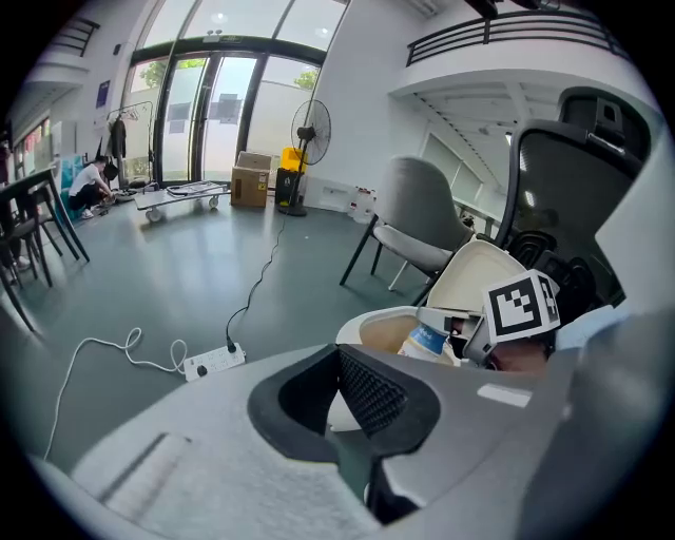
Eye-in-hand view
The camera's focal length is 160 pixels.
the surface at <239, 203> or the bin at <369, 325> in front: the bin at <369, 325>
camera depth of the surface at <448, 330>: 7.5 inches
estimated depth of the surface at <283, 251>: 48.1 inches
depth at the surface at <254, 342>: 22.8 inches
